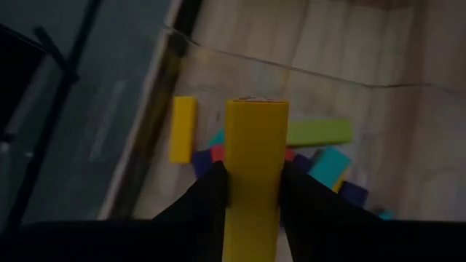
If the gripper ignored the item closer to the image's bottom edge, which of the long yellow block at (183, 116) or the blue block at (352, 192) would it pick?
The long yellow block
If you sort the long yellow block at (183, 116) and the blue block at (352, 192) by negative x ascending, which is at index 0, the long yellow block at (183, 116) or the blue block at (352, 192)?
The blue block
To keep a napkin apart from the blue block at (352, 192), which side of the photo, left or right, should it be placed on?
Left
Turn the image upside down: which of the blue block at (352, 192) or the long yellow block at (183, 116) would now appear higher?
The blue block
